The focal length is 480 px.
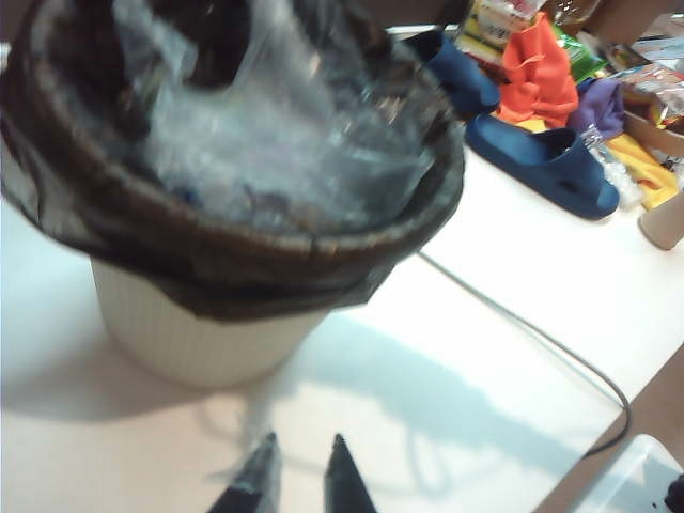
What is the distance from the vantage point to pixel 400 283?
57.1 centimetres

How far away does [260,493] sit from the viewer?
0.256ft

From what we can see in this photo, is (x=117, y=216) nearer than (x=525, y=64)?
Yes

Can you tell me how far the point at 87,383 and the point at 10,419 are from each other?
2.16 inches

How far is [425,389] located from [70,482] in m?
0.32

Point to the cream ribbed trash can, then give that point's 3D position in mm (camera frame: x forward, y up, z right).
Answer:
[183,332], at (325, -50, -112)

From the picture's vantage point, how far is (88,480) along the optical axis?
353 millimetres

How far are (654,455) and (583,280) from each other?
238 millimetres

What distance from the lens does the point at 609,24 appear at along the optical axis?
1133mm

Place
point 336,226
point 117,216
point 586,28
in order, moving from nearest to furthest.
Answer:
point 117,216 → point 336,226 → point 586,28

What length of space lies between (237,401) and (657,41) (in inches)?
56.10

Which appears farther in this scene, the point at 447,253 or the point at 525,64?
the point at 525,64

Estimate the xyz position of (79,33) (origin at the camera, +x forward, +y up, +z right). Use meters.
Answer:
(0.240, 0.111, -0.134)

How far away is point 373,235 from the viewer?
235 mm

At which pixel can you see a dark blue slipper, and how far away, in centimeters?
(545, 160), 78.4 centimeters

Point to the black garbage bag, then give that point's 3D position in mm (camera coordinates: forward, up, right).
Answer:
[215, 268], at (221, -5, -62)

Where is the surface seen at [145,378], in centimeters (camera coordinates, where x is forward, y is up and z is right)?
(40.7, -10.1, -17.1)

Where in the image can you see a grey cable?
(537, 330)

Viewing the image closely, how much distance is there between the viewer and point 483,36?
0.86 metres

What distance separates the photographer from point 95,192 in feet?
0.67

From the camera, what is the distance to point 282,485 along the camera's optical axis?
40.0 centimetres
